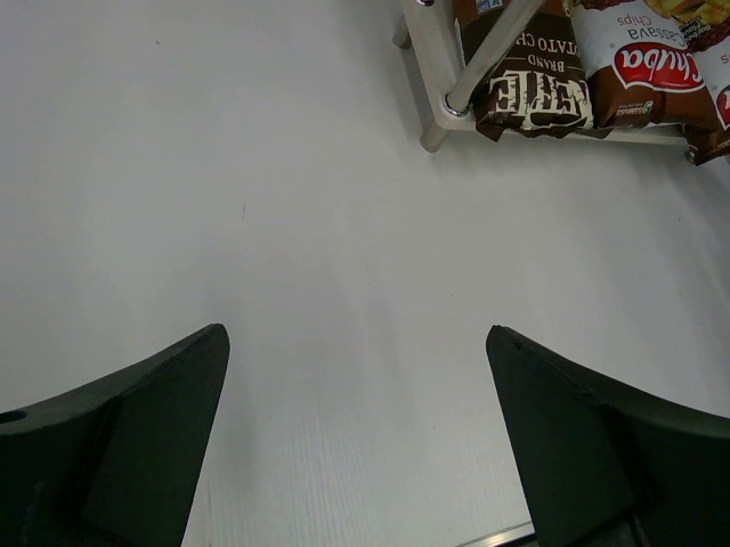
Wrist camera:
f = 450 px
depth of pixel (242, 418)
Report lengths in centimetres. Digits only. -> 34.9
Give me the depth of pixel (548, 49). Report lengths in centimetres. Digits only. -> 45.8
Depth reading at pixel (156, 503)? Report lengths in centimetres. Digits only. -> 9.7
If you stretched a string from pixel (412, 396) straight to pixel (156, 503), how long would it be? Report lengths in centimetres. Digits only. -> 32.0
Estimate the true distance between pixel (491, 435) and pixel (242, 418). Report lengths in centimetres. Digits only. -> 22.4
How far away does pixel (491, 435) sit from the point where this was shot? Report lengths in centimetres. Digits only. -> 40.9
